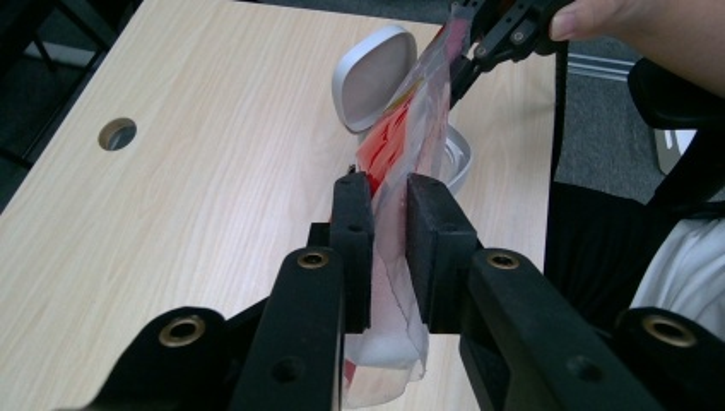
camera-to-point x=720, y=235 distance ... 36.3 cm
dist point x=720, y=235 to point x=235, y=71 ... 57.5 cm
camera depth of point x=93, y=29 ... 115.3 cm
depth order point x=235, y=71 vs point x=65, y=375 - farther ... Point x=235, y=71
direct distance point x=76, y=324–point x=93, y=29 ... 116.9 cm
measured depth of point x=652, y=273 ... 39.4 cm
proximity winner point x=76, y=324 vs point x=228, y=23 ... Point x=76, y=324
